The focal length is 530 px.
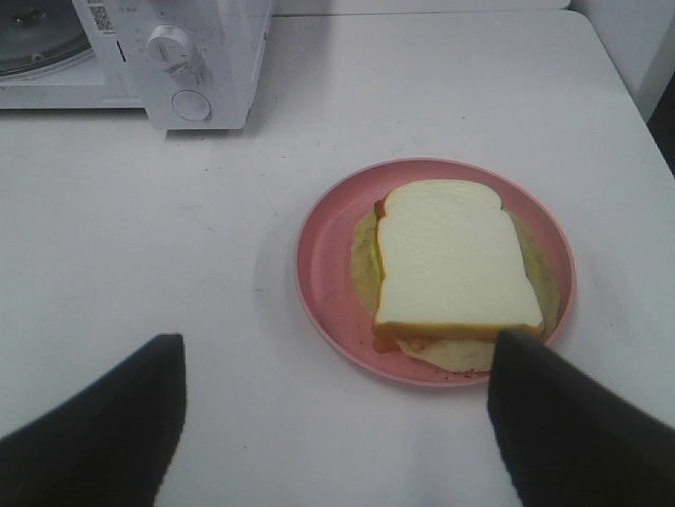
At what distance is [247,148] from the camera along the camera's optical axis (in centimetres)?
53.0

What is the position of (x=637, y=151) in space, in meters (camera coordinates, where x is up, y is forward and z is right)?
(0.078, 0.512, 0.289)

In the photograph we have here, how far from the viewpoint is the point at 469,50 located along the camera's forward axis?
62.9cm

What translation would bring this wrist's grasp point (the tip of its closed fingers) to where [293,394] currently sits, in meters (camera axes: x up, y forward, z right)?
(-0.081, 0.245, -0.030)

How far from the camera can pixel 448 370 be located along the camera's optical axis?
14.04 inches

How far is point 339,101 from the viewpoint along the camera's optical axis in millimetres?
574

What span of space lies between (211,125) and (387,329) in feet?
0.949

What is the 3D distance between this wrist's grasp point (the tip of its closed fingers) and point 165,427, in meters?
0.038

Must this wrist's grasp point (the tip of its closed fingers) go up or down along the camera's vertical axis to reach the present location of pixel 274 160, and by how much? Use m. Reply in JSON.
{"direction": "up", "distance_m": 0.103}

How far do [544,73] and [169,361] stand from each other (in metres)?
0.594

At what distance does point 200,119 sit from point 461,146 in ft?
0.844

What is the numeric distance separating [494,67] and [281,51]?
252 mm

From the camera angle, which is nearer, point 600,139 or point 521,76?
point 600,139

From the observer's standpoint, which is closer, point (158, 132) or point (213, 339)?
point (213, 339)

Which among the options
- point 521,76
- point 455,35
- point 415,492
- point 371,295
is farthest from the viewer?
point 455,35

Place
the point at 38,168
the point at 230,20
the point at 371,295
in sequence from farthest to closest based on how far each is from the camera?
the point at 38,168, the point at 230,20, the point at 371,295

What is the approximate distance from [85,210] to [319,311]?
0.244m

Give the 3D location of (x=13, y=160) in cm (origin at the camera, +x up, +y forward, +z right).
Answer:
(7.3, 53.1, -32.4)

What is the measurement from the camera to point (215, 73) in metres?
0.474

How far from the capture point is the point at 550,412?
0.093 meters

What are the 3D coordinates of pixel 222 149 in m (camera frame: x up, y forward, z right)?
(0.084, 0.531, -0.116)

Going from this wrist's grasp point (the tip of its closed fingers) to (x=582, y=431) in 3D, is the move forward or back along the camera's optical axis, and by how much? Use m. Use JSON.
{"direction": "back", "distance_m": 0.038}

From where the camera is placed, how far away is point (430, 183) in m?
0.416

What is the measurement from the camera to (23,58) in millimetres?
539

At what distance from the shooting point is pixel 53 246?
1.505 ft

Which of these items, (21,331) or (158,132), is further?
(158,132)

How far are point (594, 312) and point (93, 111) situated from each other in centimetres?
52.7
